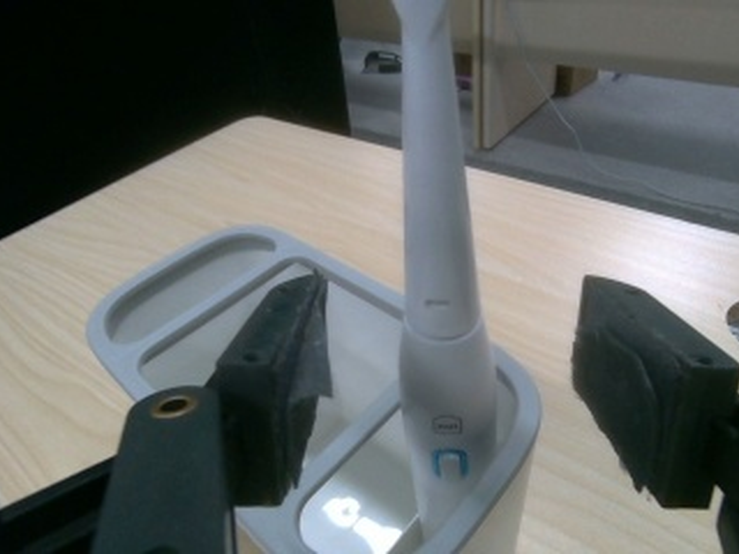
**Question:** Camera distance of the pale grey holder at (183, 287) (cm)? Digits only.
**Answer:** 20.2

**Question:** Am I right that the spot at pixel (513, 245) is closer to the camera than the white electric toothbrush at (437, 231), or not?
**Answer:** no

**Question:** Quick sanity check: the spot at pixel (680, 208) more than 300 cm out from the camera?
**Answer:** no

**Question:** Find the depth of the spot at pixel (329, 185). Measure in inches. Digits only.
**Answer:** 18.0

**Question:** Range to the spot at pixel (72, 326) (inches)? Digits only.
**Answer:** 14.1

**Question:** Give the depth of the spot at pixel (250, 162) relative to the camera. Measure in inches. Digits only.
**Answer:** 20.1

